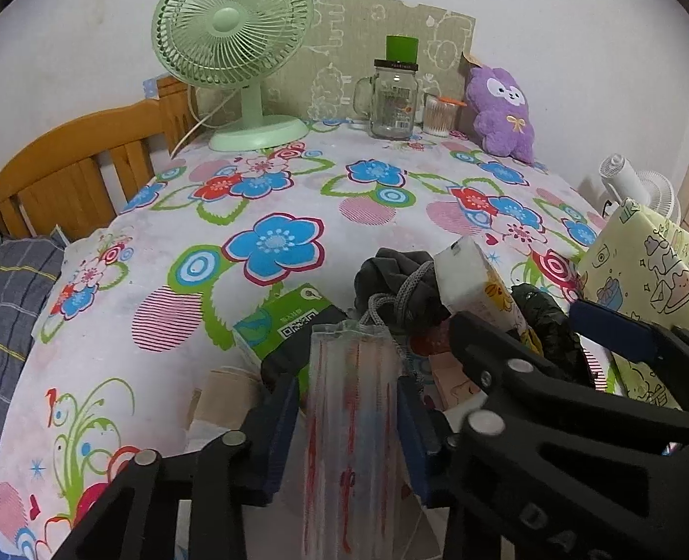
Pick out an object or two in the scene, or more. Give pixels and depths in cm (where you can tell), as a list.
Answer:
- clear sleeve [352, 452]
- tablecloth [262, 197]: 30.4 cm

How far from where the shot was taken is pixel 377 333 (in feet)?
0.397

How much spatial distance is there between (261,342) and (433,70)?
2.080ft

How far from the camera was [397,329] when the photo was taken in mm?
170

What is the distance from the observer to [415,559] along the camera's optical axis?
0.285ft

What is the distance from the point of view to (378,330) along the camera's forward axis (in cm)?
12.2

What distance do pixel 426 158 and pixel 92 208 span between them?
81.1 cm

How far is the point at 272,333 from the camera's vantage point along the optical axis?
0.484 feet

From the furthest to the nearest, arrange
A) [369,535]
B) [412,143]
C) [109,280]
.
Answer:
[412,143]
[109,280]
[369,535]

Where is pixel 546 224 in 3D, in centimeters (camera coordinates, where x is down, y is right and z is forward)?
(-7.2, 24.3, 30.2)

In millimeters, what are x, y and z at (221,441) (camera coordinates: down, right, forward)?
(44, -34, 70)

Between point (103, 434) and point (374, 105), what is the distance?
533 millimetres

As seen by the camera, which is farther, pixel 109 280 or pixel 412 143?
pixel 412 143

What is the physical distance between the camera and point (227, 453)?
0.065 m

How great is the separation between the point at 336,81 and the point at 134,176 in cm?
49.8

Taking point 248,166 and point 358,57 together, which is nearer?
point 248,166

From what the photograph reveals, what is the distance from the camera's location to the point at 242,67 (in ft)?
1.034

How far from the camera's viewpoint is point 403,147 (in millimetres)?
448
